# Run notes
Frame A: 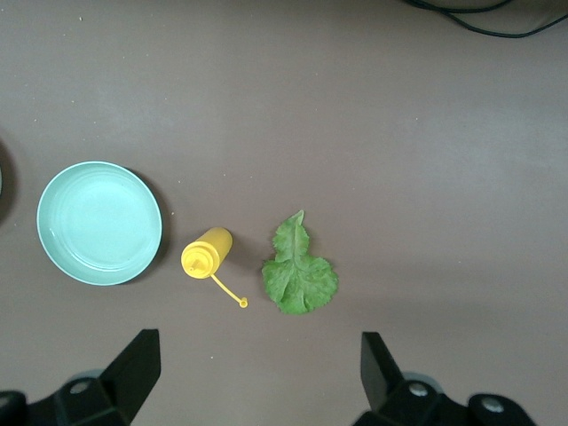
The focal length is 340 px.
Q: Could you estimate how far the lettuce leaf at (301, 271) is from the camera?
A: 55.6 cm.
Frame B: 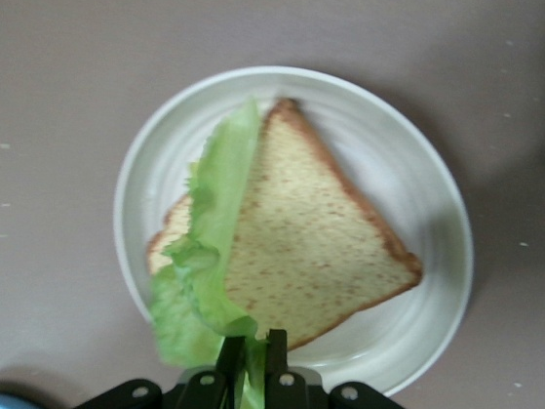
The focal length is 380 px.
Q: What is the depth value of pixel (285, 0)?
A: 19.2 cm.
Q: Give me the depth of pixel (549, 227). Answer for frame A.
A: 55.8 cm.
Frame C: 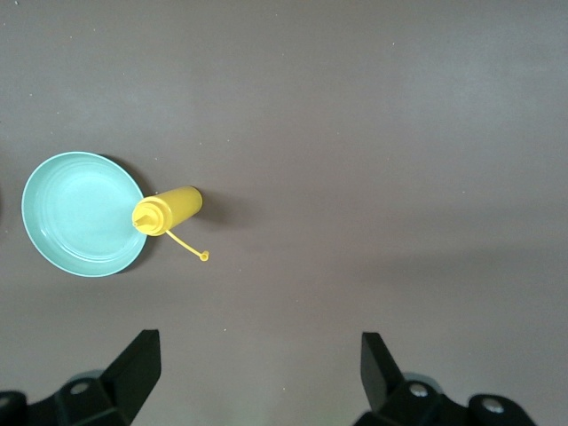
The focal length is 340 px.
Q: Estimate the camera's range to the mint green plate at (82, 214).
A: 54.8 cm.
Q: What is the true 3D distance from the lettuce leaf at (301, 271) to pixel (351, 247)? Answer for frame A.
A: 9.2 cm.
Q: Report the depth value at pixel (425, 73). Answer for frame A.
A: 53.2 cm.
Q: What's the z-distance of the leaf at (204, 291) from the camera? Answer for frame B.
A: 14.4 cm.
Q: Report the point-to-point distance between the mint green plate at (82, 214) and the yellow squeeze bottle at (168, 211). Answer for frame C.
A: 23.2 cm.
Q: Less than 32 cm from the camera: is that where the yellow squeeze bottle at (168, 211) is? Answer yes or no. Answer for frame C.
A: No.
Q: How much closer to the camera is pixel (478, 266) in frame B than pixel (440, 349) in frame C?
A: 38.8 cm.
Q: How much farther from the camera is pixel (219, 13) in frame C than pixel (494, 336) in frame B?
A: 28.6 cm.
